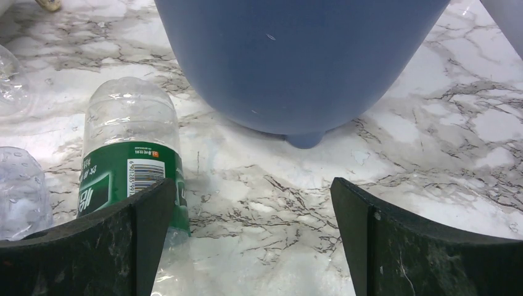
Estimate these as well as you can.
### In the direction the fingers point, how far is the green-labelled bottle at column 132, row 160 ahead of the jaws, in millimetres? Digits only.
15

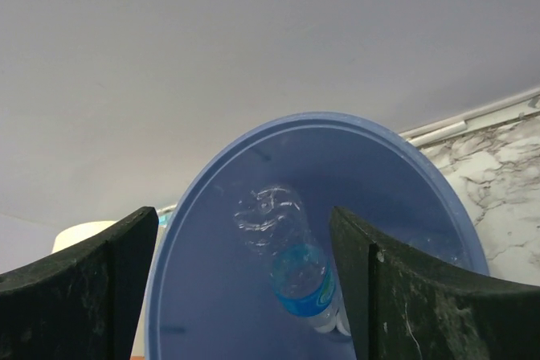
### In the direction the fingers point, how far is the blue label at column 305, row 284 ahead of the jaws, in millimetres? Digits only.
47

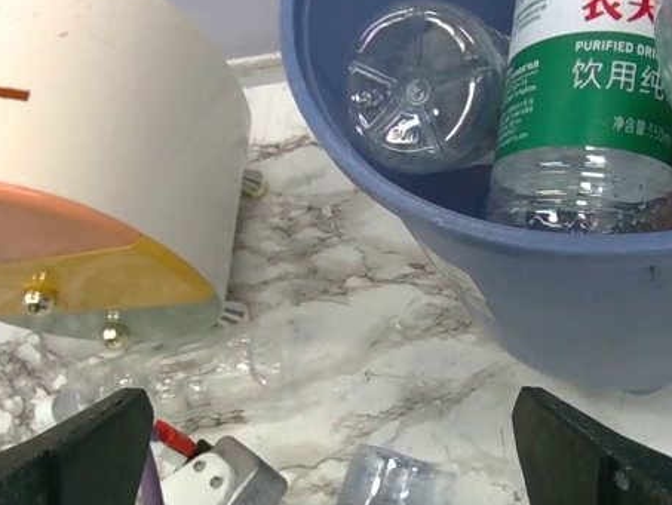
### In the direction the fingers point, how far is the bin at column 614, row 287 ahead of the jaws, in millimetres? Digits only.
52

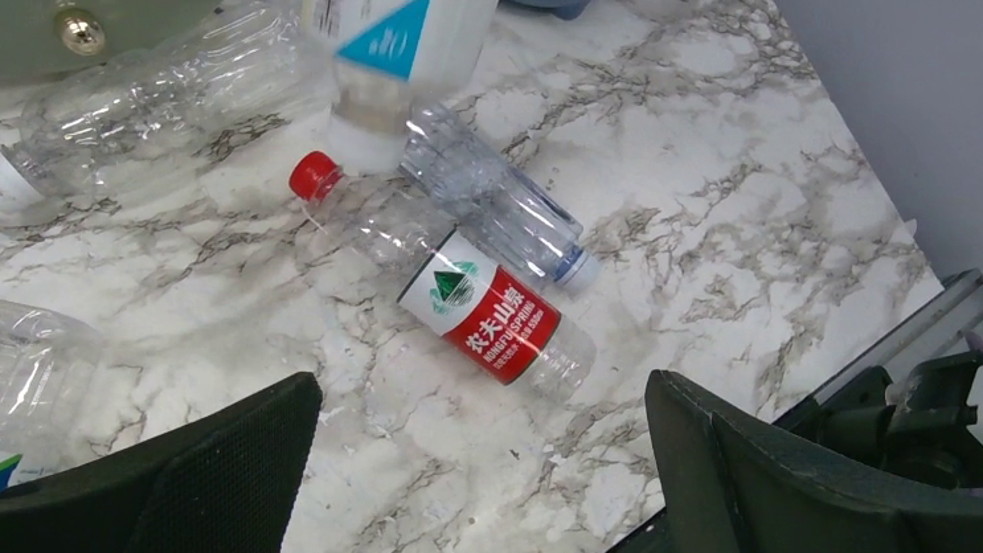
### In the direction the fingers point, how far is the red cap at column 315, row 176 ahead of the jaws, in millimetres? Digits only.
215

